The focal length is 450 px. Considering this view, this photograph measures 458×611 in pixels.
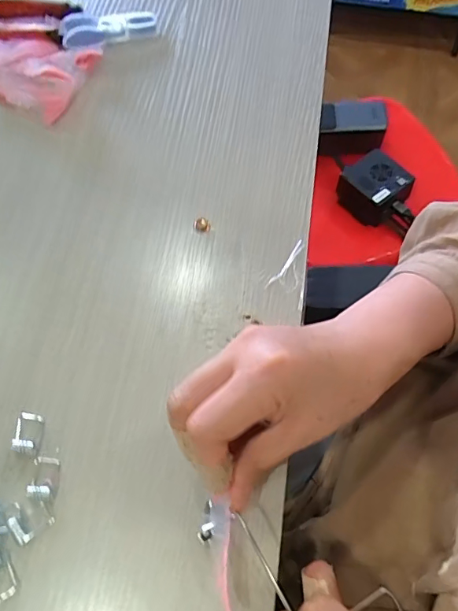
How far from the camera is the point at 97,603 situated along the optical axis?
22.1 centimetres

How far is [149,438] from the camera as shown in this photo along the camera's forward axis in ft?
0.84

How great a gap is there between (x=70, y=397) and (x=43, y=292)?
77 mm

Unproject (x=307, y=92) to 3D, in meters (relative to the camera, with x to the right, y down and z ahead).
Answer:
(0.061, -0.160, 0.379)

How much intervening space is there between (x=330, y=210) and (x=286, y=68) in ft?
1.01

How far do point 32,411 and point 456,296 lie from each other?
0.854ft

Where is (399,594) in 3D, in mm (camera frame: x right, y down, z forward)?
(105, 177, 254)

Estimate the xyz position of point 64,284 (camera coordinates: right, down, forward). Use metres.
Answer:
(-0.110, -0.012, 0.309)

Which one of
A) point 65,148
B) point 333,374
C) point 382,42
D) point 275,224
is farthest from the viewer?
point 382,42

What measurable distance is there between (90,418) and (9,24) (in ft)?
1.18

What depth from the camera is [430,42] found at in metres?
1.57

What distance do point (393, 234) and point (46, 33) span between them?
0.46 meters

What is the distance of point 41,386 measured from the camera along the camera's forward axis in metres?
0.28

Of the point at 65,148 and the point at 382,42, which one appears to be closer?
the point at 65,148

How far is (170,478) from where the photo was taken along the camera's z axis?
0.25 meters

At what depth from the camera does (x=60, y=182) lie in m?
0.36

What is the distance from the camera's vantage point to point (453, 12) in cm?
150.9

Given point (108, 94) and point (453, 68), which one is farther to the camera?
point (453, 68)

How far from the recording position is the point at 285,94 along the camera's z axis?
0.39 m

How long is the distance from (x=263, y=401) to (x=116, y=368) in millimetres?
118

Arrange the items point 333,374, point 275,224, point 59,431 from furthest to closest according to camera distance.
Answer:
point 275,224 → point 59,431 → point 333,374

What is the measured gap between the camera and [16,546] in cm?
23.4

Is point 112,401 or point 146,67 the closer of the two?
point 112,401
